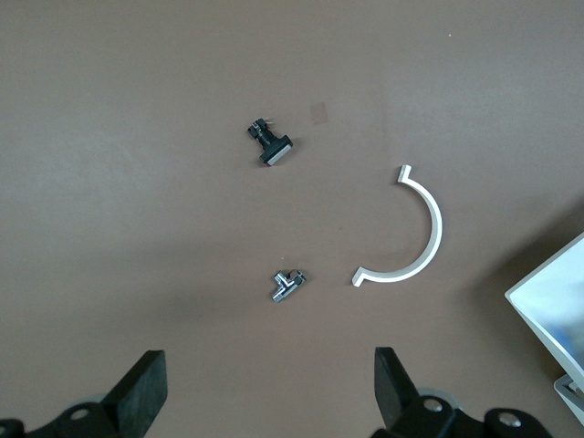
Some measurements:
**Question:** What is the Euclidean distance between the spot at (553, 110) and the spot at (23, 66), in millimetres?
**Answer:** The distance is about 779 mm.

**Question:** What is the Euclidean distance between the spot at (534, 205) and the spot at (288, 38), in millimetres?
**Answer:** The distance is about 437 mm.

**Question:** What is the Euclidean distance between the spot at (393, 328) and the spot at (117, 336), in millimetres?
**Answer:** The distance is about 447 mm.

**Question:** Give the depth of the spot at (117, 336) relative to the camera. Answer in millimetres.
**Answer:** 574 mm from the camera.

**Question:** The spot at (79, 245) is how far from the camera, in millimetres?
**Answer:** Roughly 555 mm.

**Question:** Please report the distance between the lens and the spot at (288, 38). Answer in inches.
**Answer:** Depth: 19.8 in.

